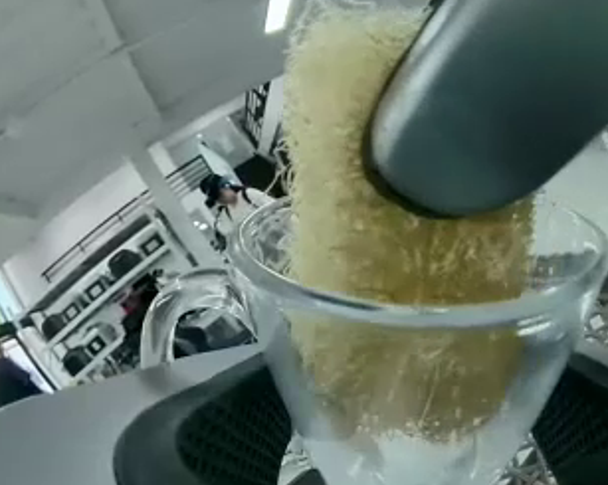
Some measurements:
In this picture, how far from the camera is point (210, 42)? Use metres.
2.663
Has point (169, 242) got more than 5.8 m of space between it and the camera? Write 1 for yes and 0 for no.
0
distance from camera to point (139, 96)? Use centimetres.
261.4
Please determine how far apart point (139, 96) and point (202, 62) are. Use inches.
30.1
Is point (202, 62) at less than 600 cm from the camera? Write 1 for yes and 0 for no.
1
